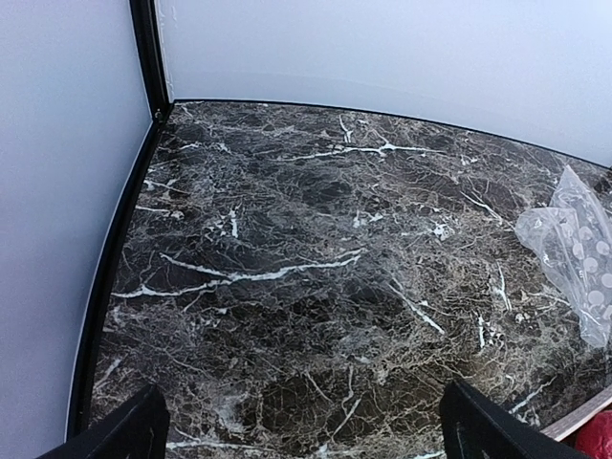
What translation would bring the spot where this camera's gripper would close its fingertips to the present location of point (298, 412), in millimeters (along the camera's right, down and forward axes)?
(-1, 113, 179)

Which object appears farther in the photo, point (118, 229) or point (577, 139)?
point (577, 139)

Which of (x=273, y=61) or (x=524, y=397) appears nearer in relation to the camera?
(x=524, y=397)

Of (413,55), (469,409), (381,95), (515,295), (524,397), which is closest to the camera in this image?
(469,409)

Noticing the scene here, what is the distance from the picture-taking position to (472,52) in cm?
45.2

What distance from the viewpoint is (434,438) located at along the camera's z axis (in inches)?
10.30

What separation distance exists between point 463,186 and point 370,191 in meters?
0.162

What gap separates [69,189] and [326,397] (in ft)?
1.099

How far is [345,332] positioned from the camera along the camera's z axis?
321 mm

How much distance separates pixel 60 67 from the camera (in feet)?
0.791

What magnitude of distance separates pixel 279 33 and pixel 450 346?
19.39 inches

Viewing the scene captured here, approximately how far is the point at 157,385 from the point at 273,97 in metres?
0.478

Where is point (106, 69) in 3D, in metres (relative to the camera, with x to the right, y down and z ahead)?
(-0.246, -0.208, 0.338)

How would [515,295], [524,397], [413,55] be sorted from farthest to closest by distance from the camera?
[413,55] > [515,295] > [524,397]

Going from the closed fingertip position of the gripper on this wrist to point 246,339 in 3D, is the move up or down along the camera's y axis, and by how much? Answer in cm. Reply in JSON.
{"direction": "down", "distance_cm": 5.2}

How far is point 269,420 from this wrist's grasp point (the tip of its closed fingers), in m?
0.211

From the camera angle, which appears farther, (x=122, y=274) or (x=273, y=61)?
(x=273, y=61)

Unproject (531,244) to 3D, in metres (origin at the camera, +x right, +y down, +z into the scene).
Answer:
(0.358, 0.021, 0.415)

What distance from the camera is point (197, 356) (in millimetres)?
291

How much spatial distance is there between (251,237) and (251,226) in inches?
0.62

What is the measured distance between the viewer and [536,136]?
0.583 metres

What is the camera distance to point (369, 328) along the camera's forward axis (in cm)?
32.5

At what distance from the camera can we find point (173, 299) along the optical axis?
32.0 centimetres

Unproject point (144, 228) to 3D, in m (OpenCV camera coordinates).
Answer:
(-0.183, -0.003, 0.364)

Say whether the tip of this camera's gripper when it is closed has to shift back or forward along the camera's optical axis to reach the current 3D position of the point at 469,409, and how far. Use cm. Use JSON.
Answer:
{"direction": "back", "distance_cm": 2.1}

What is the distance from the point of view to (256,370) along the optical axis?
0.291 meters

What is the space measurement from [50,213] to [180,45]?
34.9 centimetres
